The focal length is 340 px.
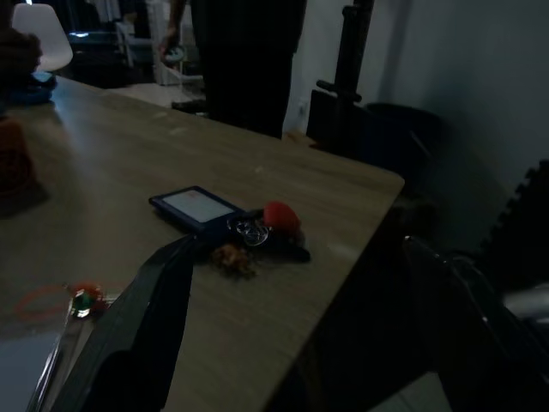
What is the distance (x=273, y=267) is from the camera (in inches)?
13.27

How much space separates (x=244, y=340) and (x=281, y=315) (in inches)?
1.54

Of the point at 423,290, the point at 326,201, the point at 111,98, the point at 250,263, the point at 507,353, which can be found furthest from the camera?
the point at 111,98

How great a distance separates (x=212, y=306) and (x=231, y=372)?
0.205ft

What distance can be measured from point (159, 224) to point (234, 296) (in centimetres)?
14.0

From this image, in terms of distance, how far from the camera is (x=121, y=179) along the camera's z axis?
0.468m

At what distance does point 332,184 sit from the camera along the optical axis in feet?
1.662

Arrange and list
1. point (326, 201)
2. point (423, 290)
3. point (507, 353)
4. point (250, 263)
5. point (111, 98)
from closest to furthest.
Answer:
point (507, 353) → point (423, 290) → point (250, 263) → point (326, 201) → point (111, 98)

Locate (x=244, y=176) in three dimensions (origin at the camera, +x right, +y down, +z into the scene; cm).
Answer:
(-4.5, -4.7, 50.8)

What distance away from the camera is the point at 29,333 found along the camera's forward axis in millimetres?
252

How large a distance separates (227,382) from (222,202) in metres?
0.225

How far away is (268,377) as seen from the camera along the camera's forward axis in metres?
0.238

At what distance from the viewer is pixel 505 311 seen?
7.0 centimetres

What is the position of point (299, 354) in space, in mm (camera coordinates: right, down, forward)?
(18, 109, 255)

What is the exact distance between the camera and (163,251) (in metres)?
0.091

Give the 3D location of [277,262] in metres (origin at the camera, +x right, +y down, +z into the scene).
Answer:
(0.002, 0.054, 0.344)

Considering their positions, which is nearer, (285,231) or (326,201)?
(285,231)

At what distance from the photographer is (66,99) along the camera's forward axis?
32.05 inches

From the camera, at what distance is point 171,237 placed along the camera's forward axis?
0.367 metres

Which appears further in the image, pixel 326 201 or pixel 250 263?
pixel 326 201

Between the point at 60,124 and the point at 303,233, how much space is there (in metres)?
0.550

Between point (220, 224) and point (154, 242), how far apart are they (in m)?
0.070

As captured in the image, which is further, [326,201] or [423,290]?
[326,201]
